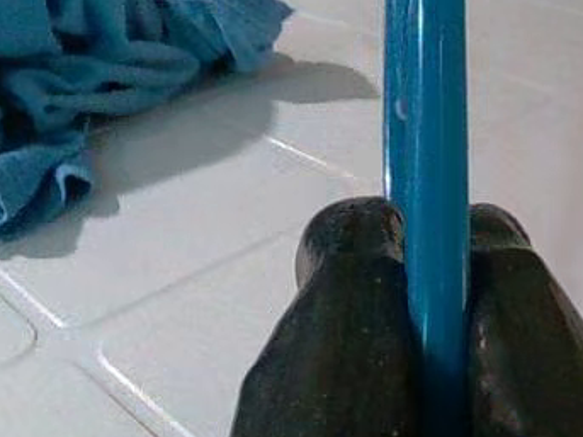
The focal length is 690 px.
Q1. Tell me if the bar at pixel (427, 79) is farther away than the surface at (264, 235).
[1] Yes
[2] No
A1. [2] No

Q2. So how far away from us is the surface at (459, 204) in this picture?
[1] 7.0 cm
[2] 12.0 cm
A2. [1] 7.0 cm

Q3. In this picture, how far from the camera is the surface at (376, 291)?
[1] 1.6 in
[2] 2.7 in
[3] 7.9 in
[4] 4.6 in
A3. [2] 2.7 in

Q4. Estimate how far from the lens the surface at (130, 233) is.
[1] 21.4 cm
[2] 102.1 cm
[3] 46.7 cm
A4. [1] 21.4 cm

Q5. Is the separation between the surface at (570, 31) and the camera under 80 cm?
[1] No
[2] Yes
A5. [2] Yes

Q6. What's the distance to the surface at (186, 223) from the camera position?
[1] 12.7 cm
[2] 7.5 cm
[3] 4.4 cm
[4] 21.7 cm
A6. [4] 21.7 cm

